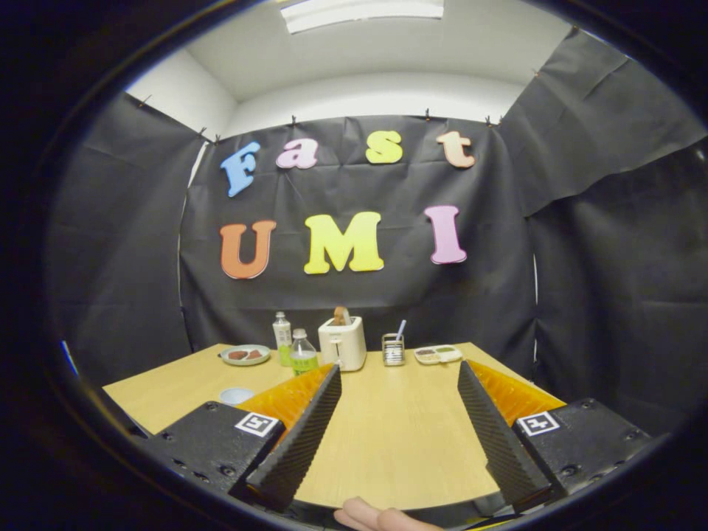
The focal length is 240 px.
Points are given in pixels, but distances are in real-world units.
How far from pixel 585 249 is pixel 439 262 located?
0.624 meters

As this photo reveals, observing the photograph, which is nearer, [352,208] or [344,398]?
[344,398]

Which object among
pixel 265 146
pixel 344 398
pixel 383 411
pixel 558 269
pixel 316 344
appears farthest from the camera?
pixel 265 146

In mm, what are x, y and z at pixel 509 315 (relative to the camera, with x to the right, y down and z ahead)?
(684, 260, 878)

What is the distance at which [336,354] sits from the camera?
677 mm

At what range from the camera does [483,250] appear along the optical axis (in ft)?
3.159

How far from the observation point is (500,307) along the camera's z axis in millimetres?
894

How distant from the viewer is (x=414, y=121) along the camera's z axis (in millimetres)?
1127

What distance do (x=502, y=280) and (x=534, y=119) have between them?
0.925m

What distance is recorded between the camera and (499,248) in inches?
36.86

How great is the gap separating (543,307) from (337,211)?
1082 mm

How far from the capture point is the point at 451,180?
1038 mm

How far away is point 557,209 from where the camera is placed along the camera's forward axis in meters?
0.654

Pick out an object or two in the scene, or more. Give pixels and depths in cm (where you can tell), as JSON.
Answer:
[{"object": "pale disc", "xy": [237, 395], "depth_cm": 37.5}, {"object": "ceiling light panel", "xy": [363, 11]}, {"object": "toaster", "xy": [342, 342], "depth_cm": 68.7}, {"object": "wooden table", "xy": [396, 435], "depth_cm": 30.7}, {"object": "taller bottle", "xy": [282, 338], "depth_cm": 74.4}]

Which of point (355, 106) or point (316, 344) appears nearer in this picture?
point (316, 344)

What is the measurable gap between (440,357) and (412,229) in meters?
0.631

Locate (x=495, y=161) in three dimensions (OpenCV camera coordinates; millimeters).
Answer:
(725, -663, 991)

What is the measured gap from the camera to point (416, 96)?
1.152 m
